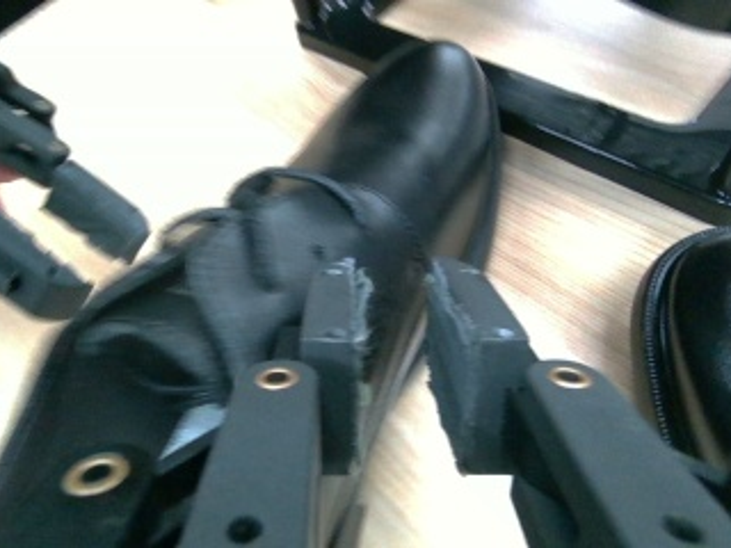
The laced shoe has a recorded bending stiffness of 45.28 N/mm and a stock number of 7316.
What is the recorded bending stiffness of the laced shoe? 45.28 N/mm
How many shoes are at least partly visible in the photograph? Two shoes are at least partly visible.
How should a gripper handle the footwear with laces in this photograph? It should close gently on a firm edge and avoid catching the laces or scuffing the surface.
What's the spatial distance between the spot at pixel [92, 197] and the shoe @ [419, 138]? 12.1 centimetres
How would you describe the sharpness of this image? Soft, with noticeable blur.
From where this photo was taken, how far away is the spot at pixel [672, 382]? 14.5 centimetres
Taking the shoe @ [419, 138] as the closer one, how much farther is the spot at pixel [309, 94]? 12.3 centimetres
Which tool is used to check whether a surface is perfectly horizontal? A spirit level.
